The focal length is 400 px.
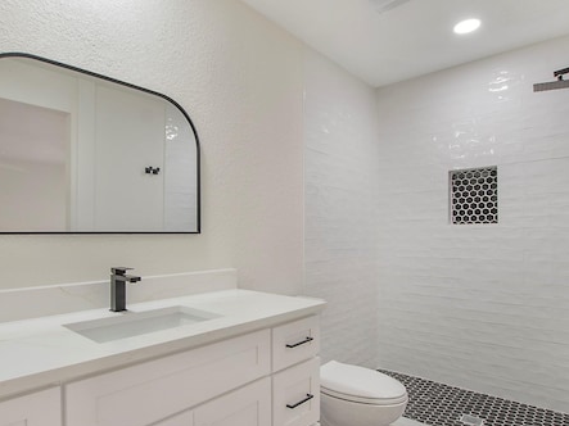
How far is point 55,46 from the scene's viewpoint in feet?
4.67

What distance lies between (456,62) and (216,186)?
2.07 meters

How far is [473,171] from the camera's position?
9.66 ft

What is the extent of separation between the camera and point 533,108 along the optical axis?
2692mm

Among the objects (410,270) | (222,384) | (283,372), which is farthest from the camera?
(410,270)

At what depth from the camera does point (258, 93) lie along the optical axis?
2.26m

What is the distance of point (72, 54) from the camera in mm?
1470

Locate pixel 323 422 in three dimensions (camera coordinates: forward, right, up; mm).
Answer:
(1996, 195, -1081)

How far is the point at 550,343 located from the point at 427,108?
6.00 feet

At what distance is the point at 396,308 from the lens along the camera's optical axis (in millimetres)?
3209

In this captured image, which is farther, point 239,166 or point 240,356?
point 239,166

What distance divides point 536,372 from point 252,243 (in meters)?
2.05

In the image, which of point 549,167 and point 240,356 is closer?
point 240,356

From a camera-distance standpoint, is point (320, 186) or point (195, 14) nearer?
point (195, 14)

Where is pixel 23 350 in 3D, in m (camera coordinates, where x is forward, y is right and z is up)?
(0.94, -0.65, -0.34)

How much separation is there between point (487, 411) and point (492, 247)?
1074 mm

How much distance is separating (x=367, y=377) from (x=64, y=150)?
5.64 ft

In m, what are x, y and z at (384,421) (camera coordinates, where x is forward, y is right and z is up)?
(1.80, 0.46, -0.96)

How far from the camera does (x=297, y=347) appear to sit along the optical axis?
58.8 inches

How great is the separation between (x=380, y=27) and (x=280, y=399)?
2175 mm

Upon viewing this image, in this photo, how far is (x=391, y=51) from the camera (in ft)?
9.16

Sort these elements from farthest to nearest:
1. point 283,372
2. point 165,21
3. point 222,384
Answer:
point 165,21, point 283,372, point 222,384

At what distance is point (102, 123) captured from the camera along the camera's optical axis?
1556 millimetres
